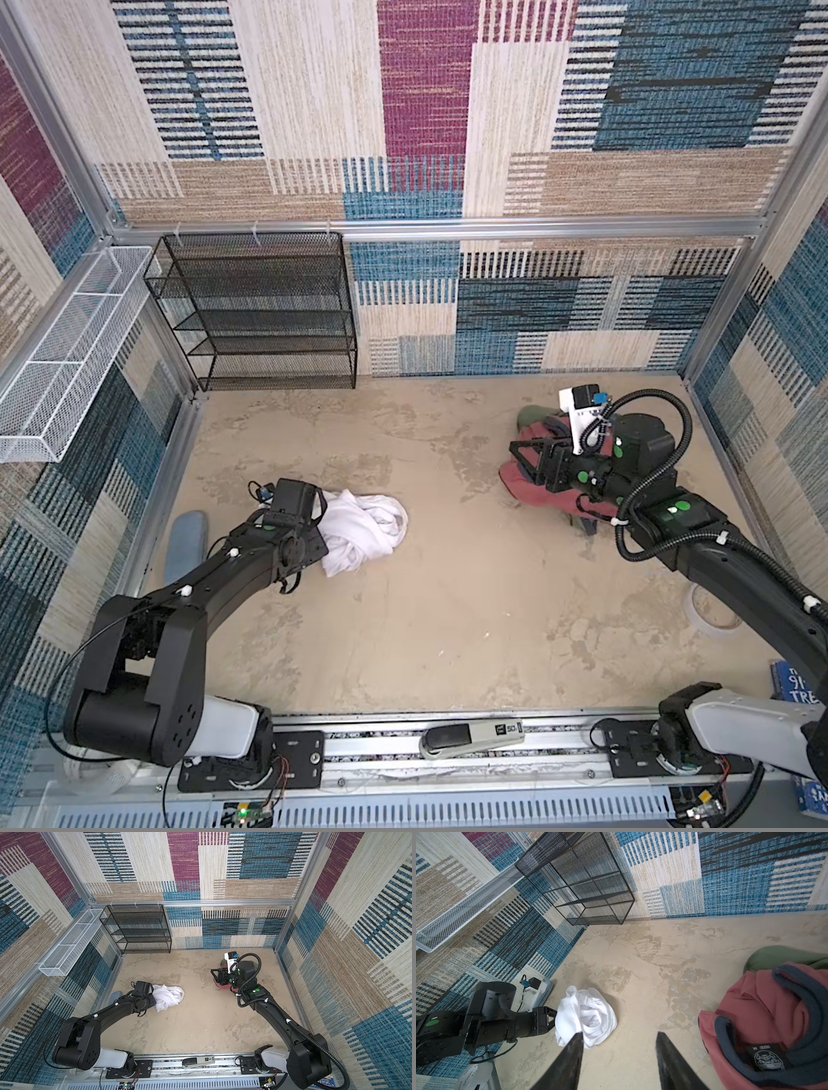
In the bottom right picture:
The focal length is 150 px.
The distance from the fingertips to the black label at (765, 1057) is 21.8 centimeters.
